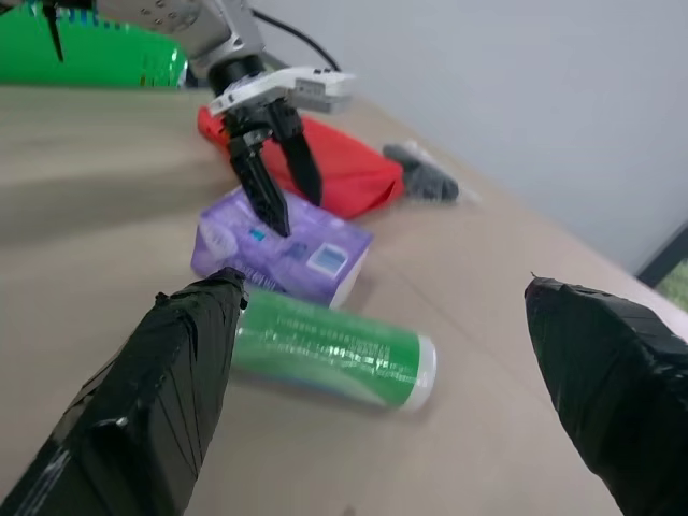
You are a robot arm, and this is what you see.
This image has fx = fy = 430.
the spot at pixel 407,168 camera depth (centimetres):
55.2
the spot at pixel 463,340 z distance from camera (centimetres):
36.3
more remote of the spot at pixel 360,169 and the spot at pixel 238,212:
spot at pixel 360,169
